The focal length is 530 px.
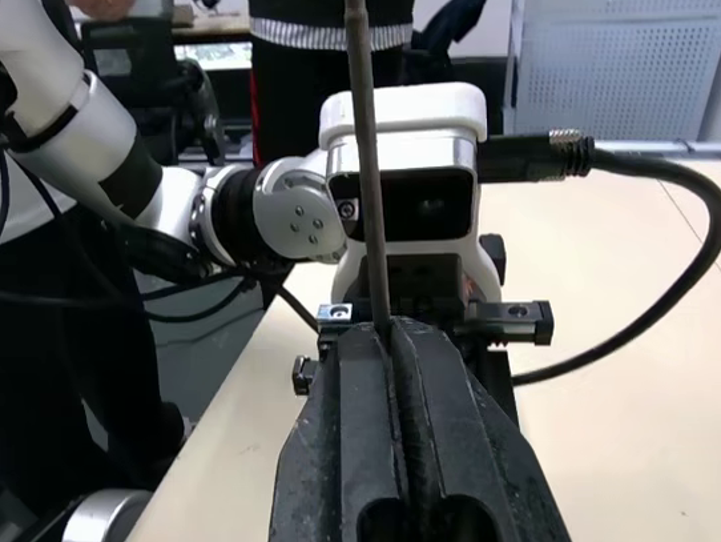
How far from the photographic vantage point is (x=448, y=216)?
6.14 inches

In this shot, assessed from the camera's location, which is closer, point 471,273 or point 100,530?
point 471,273

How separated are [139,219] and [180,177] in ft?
0.12

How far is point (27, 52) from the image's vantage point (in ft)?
0.81

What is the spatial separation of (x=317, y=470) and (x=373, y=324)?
4.1 cm

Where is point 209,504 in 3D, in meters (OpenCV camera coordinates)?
(-0.087, 0.134, 0.291)

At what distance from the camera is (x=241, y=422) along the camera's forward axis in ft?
1.11

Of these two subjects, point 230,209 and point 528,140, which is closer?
point 528,140

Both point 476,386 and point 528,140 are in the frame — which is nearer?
point 476,386

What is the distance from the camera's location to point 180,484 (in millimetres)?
302

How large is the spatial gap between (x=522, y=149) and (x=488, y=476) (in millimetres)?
122

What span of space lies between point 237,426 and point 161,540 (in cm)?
8.2

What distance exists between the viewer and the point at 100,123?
11.37 inches

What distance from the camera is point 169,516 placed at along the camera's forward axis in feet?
0.93

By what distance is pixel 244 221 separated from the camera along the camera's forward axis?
315 mm

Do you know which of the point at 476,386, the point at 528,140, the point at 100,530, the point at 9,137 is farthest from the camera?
the point at 100,530

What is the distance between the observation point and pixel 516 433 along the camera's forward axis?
0.07 meters

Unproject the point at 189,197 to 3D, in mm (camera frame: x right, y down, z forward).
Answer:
(-111, -47, 335)

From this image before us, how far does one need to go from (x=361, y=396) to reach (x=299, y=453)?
11 mm

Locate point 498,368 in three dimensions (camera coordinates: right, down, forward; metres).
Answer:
(0.045, 0.032, 0.174)

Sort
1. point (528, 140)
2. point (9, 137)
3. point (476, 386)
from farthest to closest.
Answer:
1. point (9, 137)
2. point (528, 140)
3. point (476, 386)

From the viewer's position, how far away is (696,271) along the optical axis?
20.1cm

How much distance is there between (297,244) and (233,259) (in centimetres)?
5.8
